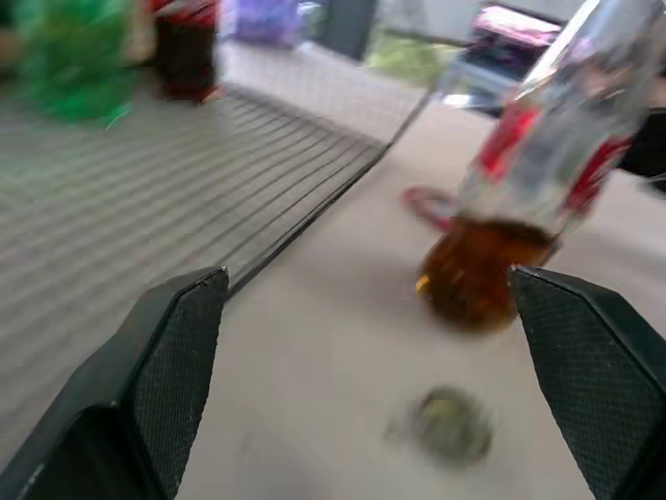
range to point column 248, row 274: 200mm
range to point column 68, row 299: 161mm
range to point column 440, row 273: 211mm
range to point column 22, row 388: 129mm
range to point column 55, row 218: 198mm
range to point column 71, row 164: 240mm
